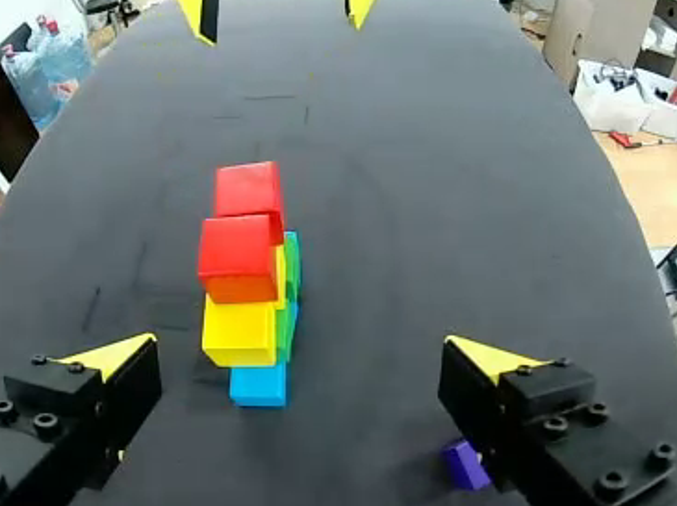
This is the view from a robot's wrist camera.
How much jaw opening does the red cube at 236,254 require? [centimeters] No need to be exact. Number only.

3

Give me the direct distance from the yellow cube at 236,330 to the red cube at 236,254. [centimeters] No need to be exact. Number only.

4

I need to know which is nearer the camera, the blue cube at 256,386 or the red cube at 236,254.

red cube

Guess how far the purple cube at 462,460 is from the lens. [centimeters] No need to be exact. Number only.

17

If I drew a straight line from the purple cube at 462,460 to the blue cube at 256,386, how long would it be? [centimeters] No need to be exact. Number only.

13

